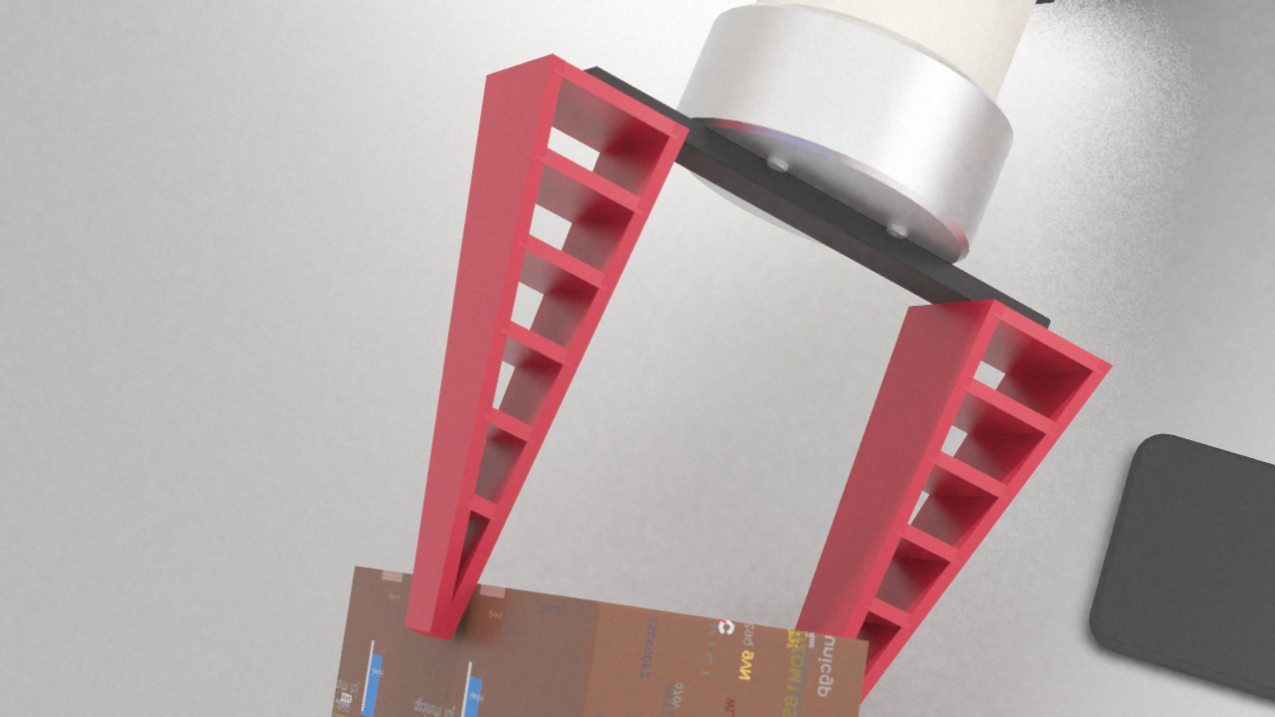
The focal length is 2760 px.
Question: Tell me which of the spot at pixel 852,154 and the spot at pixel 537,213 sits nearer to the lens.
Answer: the spot at pixel 852,154

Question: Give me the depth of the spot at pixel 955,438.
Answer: 86.8 cm

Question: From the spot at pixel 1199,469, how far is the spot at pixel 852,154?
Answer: 29.2 cm

